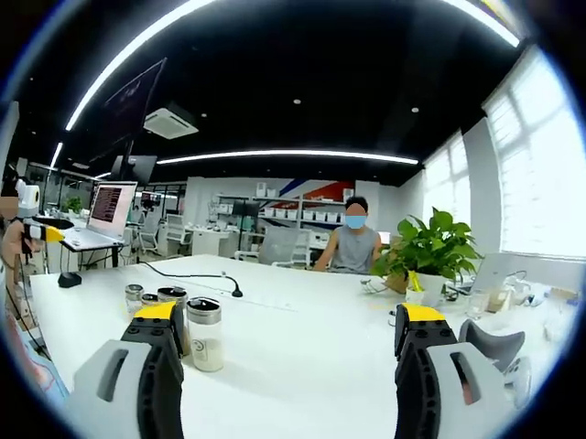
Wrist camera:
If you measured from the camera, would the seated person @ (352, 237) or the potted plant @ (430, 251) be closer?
The potted plant.
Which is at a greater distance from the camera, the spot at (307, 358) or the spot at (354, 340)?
The spot at (354, 340).
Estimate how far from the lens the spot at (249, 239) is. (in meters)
5.33 m.
